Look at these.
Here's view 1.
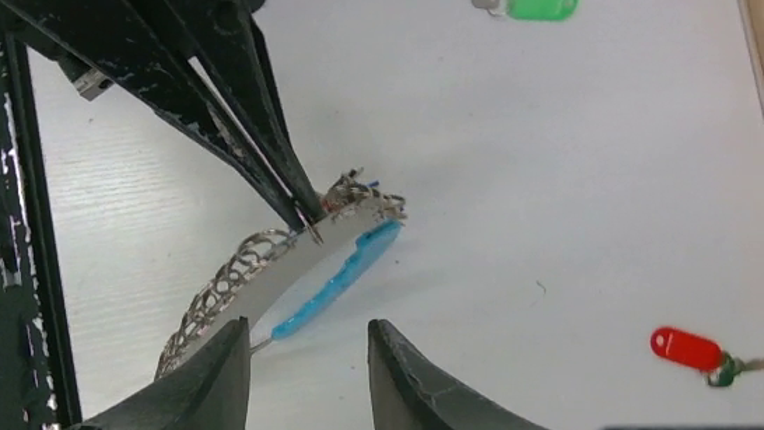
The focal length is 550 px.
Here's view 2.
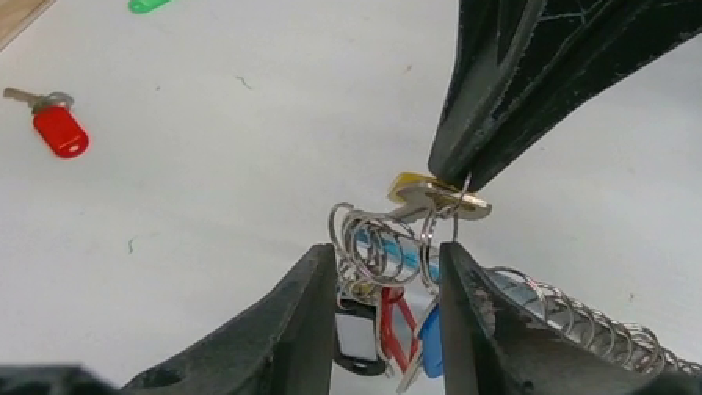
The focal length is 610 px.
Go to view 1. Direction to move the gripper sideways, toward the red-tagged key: right.
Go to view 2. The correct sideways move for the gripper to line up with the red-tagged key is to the left.
